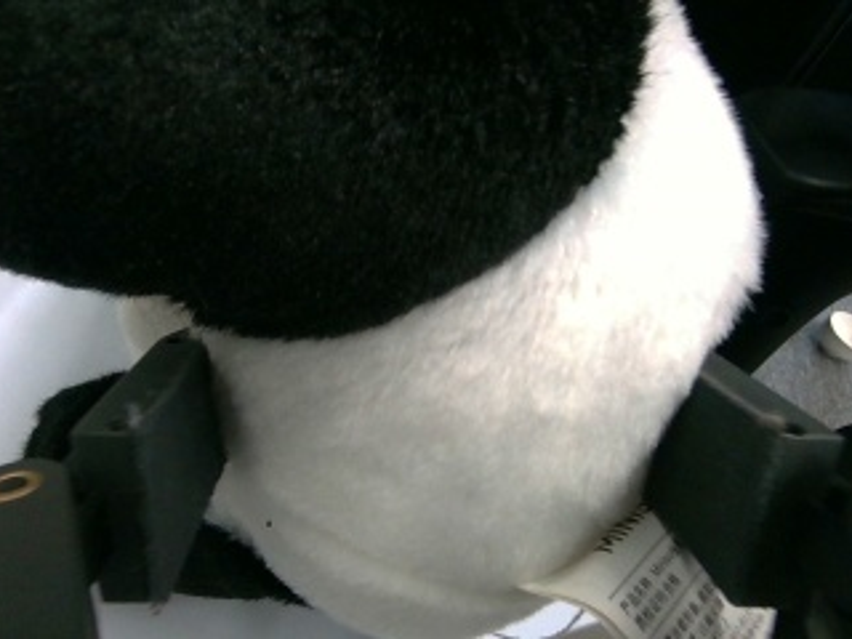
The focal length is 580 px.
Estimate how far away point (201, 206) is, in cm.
6.1
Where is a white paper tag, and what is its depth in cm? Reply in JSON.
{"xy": [637, 581], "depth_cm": 7.9}
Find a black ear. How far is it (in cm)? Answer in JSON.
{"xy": [280, 163], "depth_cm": 6.1}
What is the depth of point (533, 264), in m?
0.076
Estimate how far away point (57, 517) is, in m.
0.055
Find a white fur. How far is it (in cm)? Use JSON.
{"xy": [443, 435], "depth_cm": 8.3}
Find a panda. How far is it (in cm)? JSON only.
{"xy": [414, 193], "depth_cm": 6.5}
